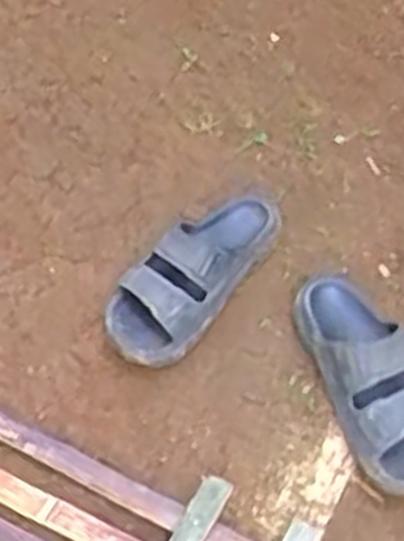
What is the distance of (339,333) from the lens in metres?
1.062

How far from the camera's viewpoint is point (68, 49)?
147.2 cm

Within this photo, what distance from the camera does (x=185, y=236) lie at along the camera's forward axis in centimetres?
110.3

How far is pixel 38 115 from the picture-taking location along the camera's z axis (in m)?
1.376

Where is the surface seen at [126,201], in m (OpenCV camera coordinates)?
(-0.104, -0.096, 1.296)

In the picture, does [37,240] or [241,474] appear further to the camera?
[37,240]

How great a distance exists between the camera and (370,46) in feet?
4.698

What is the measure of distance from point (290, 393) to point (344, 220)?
0.275 meters

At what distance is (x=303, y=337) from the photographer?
1.082 meters

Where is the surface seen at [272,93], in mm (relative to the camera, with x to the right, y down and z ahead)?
(106, -264, 1401)

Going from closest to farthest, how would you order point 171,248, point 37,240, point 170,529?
point 170,529, point 171,248, point 37,240

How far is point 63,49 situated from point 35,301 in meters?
0.492

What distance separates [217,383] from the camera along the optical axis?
1.074 m

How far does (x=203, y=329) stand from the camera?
107.9cm

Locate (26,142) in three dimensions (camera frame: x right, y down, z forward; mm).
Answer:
(-251, -184, 1352)

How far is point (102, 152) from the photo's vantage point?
135.1 centimetres

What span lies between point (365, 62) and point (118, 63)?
37.9 cm

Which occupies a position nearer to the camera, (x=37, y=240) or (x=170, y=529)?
(x=170, y=529)

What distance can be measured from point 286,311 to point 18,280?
336 mm

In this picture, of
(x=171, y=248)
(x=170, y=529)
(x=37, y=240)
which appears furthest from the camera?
(x=37, y=240)

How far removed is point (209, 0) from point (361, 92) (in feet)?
1.188

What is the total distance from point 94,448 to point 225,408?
150 mm
